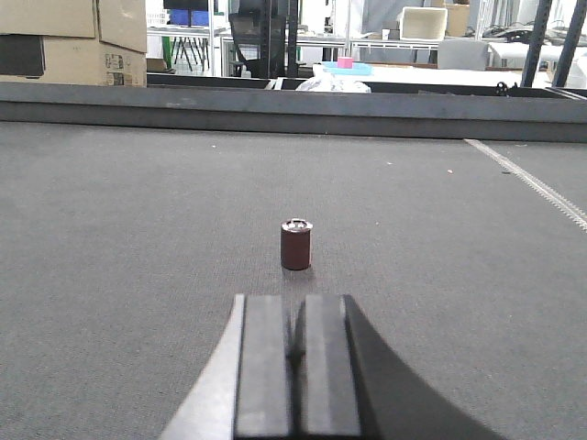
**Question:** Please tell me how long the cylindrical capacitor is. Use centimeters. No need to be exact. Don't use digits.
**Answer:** Five centimetres.

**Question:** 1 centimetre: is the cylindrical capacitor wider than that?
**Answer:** Yes.

